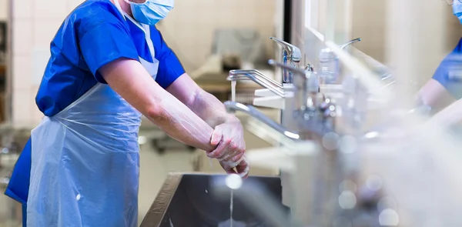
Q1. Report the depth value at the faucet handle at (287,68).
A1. 1.7 metres.

